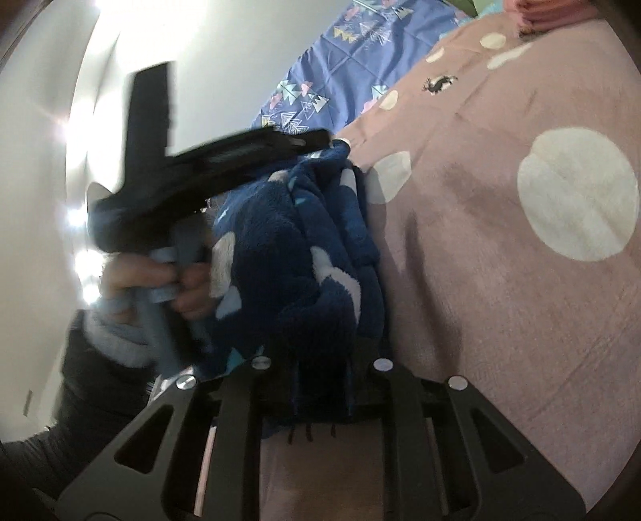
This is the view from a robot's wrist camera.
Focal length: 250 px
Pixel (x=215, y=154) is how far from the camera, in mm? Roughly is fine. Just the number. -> 114
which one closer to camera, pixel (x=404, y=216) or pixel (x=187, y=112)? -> pixel (x=404, y=216)
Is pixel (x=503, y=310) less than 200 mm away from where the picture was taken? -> yes
